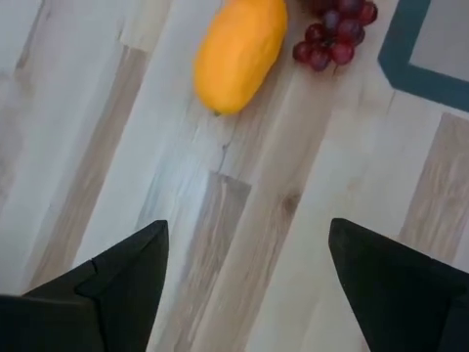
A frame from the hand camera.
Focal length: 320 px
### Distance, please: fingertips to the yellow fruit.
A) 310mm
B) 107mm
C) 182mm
C) 182mm

